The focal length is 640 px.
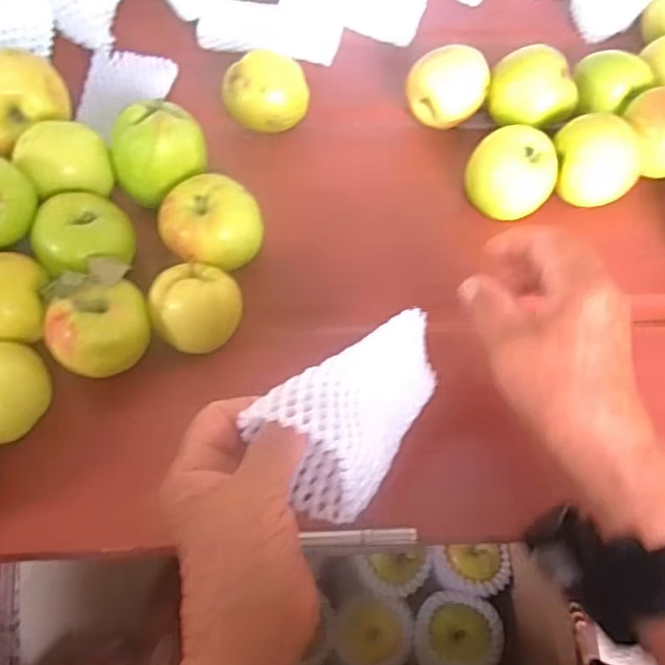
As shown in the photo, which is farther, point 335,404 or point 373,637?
point 373,637

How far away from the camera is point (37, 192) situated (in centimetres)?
43.2

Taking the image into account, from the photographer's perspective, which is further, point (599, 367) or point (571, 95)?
point (571, 95)

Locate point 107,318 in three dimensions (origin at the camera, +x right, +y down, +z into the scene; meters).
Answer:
(-0.135, -0.009, 0.383)

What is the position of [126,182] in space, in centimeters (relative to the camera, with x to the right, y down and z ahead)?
(-14.4, -10.5, 44.7)

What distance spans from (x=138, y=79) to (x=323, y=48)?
16.1 centimetres

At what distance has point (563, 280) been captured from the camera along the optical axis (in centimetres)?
30.0

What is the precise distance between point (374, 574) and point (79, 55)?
21.02 inches

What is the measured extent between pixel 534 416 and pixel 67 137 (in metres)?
0.360

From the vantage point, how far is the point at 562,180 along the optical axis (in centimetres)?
46.7

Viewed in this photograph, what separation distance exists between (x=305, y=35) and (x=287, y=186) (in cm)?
15.0

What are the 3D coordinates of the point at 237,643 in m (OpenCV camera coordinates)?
(-0.036, 0.118, 0.243)

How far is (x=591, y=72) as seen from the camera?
498 mm

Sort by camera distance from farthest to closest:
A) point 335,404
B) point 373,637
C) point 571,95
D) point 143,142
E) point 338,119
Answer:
point 373,637
point 338,119
point 571,95
point 143,142
point 335,404

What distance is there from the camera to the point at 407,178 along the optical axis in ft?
1.763

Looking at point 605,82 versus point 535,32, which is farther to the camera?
point 535,32

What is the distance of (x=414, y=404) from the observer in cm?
34.1

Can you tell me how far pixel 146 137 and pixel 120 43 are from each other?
182mm

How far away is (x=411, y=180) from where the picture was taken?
0.537 meters

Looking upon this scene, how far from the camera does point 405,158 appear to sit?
0.539 meters

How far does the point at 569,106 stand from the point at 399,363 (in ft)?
0.947

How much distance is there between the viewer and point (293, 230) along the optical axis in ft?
1.706

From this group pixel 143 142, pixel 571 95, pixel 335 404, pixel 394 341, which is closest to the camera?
pixel 335 404
